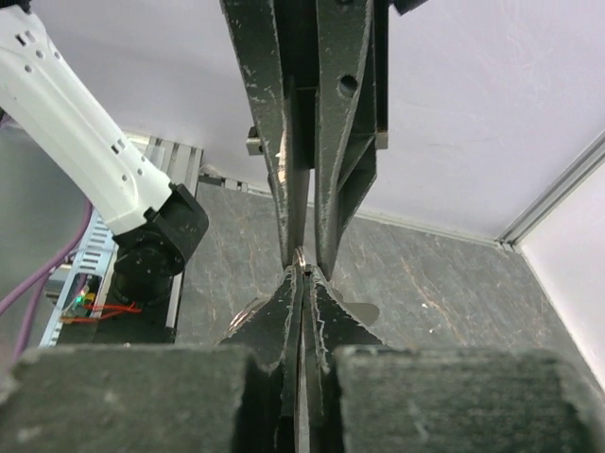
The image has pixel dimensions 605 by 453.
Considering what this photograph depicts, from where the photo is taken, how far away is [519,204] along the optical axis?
88.7cm

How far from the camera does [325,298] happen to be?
0.111 meters

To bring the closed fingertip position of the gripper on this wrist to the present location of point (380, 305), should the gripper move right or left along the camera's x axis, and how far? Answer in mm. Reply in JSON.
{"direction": "right", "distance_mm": 120}

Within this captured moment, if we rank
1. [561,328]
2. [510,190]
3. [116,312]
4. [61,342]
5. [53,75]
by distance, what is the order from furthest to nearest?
[510,190] > [561,328] > [116,312] > [61,342] > [53,75]

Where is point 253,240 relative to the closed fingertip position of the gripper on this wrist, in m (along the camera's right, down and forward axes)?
(-0.075, 0.004, 0.477)

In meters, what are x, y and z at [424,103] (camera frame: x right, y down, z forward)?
(0.209, -0.211, 0.694)

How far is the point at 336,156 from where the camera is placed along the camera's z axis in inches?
6.49

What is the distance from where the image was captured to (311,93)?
0.620 ft

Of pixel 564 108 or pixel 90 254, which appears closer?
pixel 90 254

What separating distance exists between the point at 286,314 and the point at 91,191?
0.336 metres

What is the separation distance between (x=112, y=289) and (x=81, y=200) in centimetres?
16.2

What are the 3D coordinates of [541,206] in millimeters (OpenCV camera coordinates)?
(516, -44, 871)

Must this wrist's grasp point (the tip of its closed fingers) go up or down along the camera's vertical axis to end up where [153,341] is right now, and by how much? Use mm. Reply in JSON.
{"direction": "down", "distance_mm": 110}

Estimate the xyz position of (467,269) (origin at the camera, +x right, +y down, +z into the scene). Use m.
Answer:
(0.315, 0.082, 0.775)

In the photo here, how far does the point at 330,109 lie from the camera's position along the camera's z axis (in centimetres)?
16.4

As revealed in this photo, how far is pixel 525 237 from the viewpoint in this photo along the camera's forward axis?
92.4 cm

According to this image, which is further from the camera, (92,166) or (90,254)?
(90,254)

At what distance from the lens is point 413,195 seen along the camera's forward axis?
2.776ft

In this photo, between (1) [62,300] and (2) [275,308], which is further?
(1) [62,300]

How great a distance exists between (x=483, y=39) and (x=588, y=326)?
1.822 feet

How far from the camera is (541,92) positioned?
69.3 centimetres

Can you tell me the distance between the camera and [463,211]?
0.891m

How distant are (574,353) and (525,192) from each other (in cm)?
33.5

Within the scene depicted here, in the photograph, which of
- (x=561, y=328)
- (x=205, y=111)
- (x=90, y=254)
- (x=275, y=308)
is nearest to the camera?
(x=275, y=308)

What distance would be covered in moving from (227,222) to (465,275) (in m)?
0.451

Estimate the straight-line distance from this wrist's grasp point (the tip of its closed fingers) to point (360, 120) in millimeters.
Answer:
88

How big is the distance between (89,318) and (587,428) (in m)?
0.489
